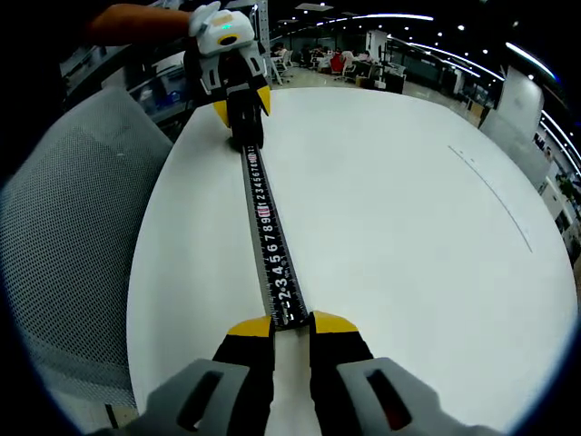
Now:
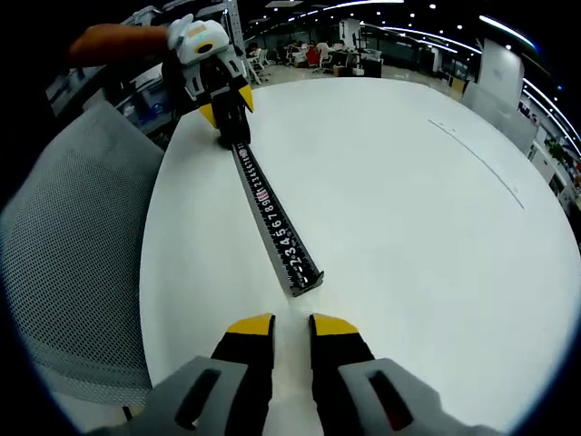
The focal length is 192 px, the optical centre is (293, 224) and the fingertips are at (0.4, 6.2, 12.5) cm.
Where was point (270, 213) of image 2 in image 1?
[267, 234]
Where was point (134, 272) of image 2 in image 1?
[126, 265]
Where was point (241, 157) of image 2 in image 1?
[249, 162]
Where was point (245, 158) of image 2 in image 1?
[253, 164]
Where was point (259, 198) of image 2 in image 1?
[259, 213]
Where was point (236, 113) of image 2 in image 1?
[251, 114]
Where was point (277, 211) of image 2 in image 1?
[276, 234]
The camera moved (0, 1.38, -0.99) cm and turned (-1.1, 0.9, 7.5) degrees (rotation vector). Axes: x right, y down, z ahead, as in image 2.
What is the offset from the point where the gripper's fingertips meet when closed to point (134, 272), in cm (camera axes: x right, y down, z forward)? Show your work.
Match in image 1: (126, 265)
Lens distortion: too large to triangulate
Depth ≈ 17.5 cm
Right of the camera ≈ -20.1 cm
Down from the camera ≈ 6.1 cm
From the fingertips = (right, down, depth) − fingertips = (-20.1, 6.1, 17.5) − (0.4, 6.2, 12.5) = (-20.5, -0.1, 5.0) cm
Between the fingers? no
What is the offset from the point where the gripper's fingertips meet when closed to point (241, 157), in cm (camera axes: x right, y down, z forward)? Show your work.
Match in image 1: (249, 162)
Lens distortion: small
Corrected for the turn = (249, 162) rotated by (1.1, -0.9, -7.5) degrees = (237, 164)
Shift in y = 164 − 157 = 7 px, too small to triangulate
Depth ≈ 23.7 cm
Right of the camera ≈ -7.0 cm
Down from the camera ≈ -8.9 cm
From the fingertips = (right, down, depth) − fingertips = (-7.0, -8.9, 23.7) − (0.4, 6.2, 12.5) = (-7.4, -15.1, 11.2) cm
Between the fingers? no
